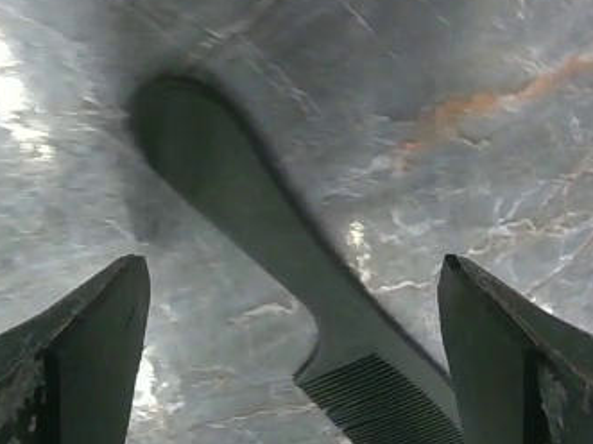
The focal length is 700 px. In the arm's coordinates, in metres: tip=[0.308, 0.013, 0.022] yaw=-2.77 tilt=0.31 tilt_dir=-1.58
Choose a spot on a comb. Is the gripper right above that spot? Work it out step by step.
Comb: pixel (375, 384)
Where the gripper would land: (287, 236)
Offset right in the image: about 0.024 m
Offset up in the image: about -0.057 m
Image right, in the arm's axes = (cos(yaw), sin(yaw)) = (cos(-2.77), sin(-2.77)) = (-0.932, -0.363)
Image up, in the arm's axes = (-sin(yaw), cos(yaw)) = (0.363, -0.932)
Move = offset right * image right + offset up * image up = 0.024 * (-0.932, -0.363) + (-0.057) * (0.363, -0.932) = (-0.043, 0.044) m
Target = tip + move = (0.308, 0.013) + (-0.043, 0.044) = (0.265, 0.057) m
Length of the move = sqrt((-0.043)^2 + 0.044^2) = 0.062 m
Lined up (within 0.02 m)? 0.062 >= 0.02, so no
